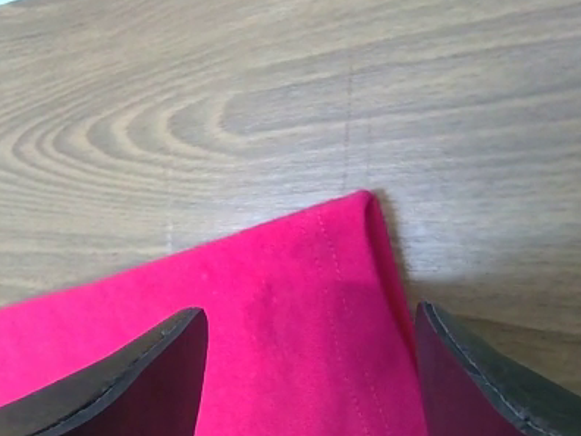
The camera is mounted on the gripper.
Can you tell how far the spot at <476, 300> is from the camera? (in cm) 15.4 cm.
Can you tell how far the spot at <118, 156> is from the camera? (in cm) 22.3 cm.
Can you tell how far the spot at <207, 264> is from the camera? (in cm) 20.0 cm.
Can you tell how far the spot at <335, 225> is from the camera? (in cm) 17.0 cm.
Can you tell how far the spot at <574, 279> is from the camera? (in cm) 14.1 cm.
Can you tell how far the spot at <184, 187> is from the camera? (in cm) 20.7 cm.
